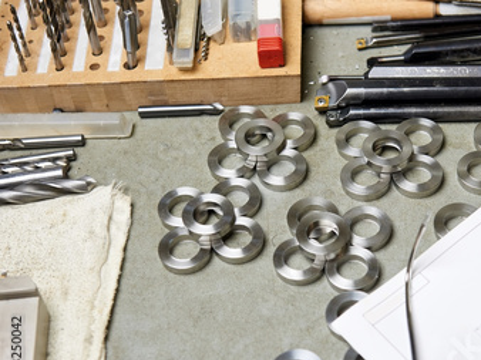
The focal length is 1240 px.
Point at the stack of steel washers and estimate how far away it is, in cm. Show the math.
Location: (330, 244)
Edges: (276, 248), (389, 239)
Size in the image = √((389 - 276)² + (248 - 239)²) = 113 px
Real size ≈ 6.8 cm
Depth = focal length · real size / size in the image = 1240 · 6.8 / 113 = 74.6 cm
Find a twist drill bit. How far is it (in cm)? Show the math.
Location: (16, 47)
Edges: (7, 22), (24, 71)
Size in the image = √((24 - 7)² + (71 - 22)²) = 52 px
Real size ≈ 3.5 cm
Depth = focal length · real size / size in the image = 1240 · 3.5 / 52 = 83.5 cm
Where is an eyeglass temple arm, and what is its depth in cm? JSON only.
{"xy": [411, 329], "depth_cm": 69.8}
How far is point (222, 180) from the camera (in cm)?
78.9
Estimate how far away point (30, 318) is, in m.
0.696
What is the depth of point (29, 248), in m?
0.752
